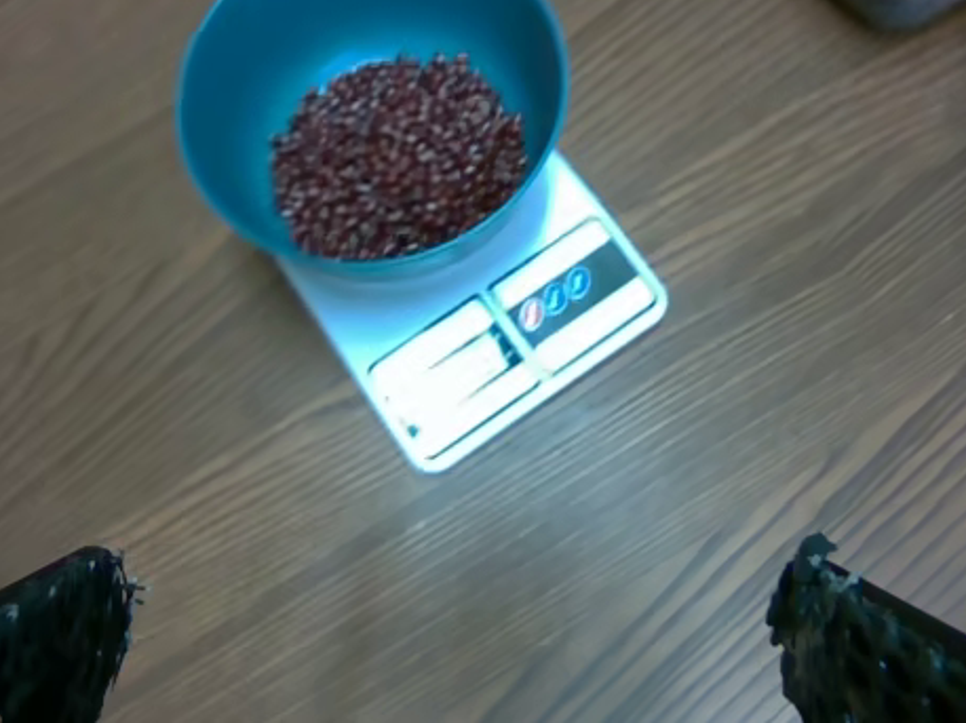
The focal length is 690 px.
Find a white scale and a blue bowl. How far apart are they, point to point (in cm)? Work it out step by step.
White scale: pixel (465, 342), depth: about 34.4 cm
Blue bowl: pixel (311, 20), depth: about 34.1 cm
Difference in the image plane: about 17.9 cm
Depth difference = 34.4 - 34.1 = 0.3 cm
Distance = sqrt(difference in the image plane^2 + depth difference^2) = sqrt(17.9^2 + 0.3^2) = 17.9 cm
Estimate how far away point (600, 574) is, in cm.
32.9
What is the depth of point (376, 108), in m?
0.35
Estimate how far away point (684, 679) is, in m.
0.31
